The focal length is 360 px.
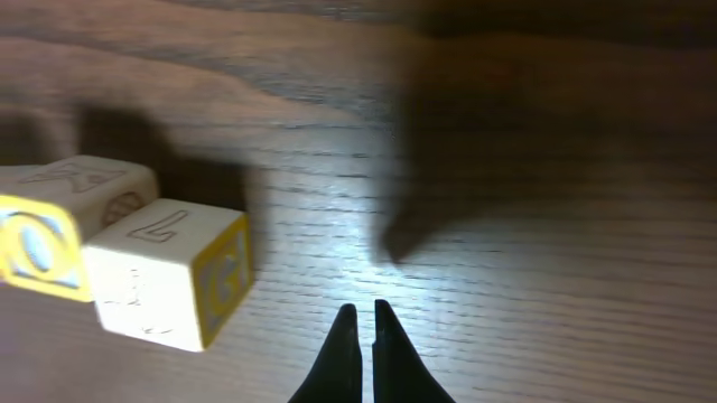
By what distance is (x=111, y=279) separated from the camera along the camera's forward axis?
0.299 feet

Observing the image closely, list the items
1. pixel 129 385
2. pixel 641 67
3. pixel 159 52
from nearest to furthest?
1. pixel 641 67
2. pixel 159 52
3. pixel 129 385

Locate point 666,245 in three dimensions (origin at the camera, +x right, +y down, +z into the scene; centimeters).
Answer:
(7.8, 1.1, 9.0)

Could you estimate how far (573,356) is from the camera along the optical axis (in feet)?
0.354

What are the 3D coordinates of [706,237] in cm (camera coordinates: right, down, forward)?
(8.5, 0.9, 8.8)

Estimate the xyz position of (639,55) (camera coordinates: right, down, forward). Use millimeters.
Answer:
(60, -31, 76)

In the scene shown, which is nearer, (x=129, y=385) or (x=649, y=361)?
(x=649, y=361)

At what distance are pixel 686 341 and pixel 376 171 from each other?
9.7 cm

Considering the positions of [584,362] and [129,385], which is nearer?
[584,362]

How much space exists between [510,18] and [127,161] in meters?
0.115

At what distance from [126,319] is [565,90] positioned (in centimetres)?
12.2

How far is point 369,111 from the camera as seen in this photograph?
9.2 cm

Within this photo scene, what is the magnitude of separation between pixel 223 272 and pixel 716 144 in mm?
122

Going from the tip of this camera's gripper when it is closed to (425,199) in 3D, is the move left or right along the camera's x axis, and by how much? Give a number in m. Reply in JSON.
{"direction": "right", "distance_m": 0.019}

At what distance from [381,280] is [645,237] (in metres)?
0.070

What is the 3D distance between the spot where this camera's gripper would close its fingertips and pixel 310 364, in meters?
0.049

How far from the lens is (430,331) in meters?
0.115

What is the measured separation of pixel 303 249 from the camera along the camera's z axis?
0.113 metres

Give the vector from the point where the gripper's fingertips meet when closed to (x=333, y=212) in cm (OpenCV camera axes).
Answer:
(-0.6, -3.1, 1.1)

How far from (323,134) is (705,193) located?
0.092 meters

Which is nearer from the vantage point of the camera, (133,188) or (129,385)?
(133,188)

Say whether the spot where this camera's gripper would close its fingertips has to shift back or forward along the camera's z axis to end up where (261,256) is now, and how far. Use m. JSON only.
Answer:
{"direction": "forward", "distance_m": 0.023}

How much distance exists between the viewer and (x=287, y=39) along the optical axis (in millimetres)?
90

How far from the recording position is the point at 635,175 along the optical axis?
0.085 meters

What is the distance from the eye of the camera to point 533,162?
0.089 meters

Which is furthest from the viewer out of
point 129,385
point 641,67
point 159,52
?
point 129,385

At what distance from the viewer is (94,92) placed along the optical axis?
0.352 ft
